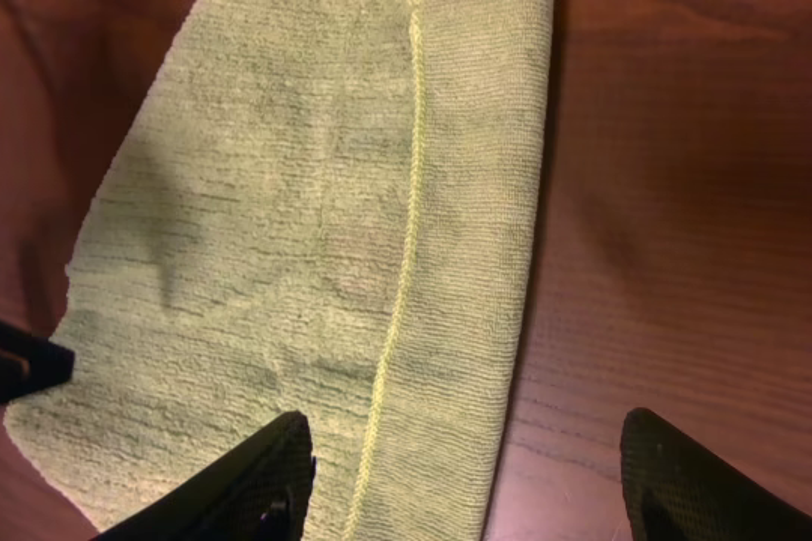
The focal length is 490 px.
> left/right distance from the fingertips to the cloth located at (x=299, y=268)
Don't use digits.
Left eight centimetres.
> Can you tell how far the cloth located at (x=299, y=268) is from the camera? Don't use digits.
Twenty-three centimetres.
